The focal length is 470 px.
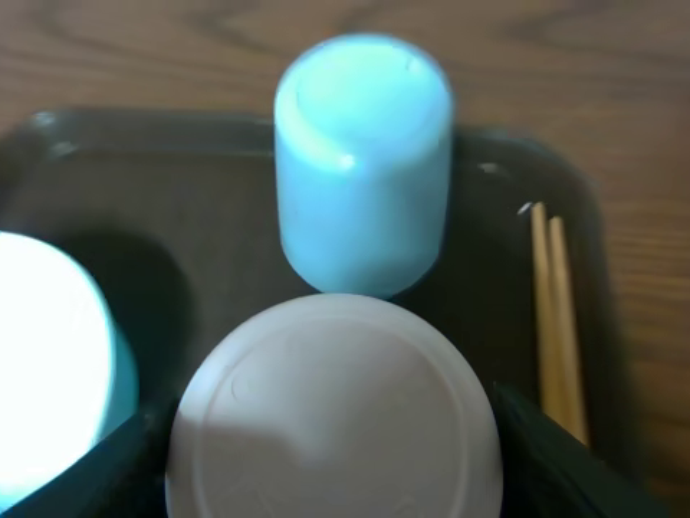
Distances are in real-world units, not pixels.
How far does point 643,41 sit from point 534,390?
0.22 metres

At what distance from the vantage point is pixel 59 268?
0.568 ft

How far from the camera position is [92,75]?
0.903 feet

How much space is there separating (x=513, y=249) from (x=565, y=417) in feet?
0.24

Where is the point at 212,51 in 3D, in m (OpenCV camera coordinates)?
(-0.081, -0.126, 0.281)

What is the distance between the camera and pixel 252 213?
0.23 metres

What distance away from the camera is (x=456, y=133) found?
23.8 centimetres

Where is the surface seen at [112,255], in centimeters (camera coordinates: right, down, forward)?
(-10.9, -0.2, 21.8)

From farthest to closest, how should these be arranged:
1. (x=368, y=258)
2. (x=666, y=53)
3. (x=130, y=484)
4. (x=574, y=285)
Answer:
(x=666, y=53), (x=574, y=285), (x=368, y=258), (x=130, y=484)

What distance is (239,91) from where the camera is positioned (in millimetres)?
265

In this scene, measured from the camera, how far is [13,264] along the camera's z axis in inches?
7.13

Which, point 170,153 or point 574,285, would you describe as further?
point 170,153

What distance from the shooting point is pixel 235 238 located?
22.1cm

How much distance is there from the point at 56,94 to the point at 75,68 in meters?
0.02

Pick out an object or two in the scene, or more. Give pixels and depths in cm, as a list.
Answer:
- light-blue cup [361, 151]: 13.9 cm
- pale pinkish-white cup [335, 403]: 7.6 cm
- chopsticks [558, 324]: 19.0 cm

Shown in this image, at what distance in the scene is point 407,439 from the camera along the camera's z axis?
0.238ft

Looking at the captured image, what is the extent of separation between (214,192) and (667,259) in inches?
8.46

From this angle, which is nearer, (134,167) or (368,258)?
(368,258)
